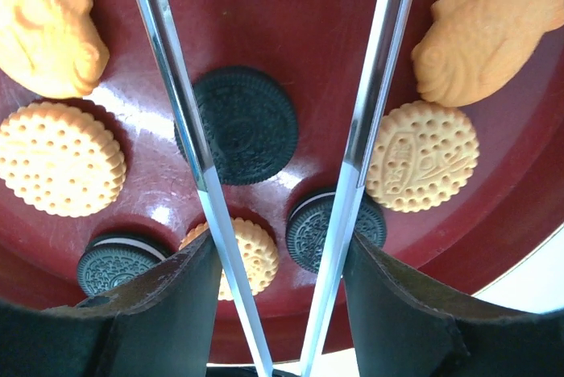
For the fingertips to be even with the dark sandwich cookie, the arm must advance 0.017 metres.
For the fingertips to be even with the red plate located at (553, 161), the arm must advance 0.021 metres.
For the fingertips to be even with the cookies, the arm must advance 0.013 metres.
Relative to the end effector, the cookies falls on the left.
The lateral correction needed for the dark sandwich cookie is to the left.
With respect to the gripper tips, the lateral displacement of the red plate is 0.115 metres to the right.
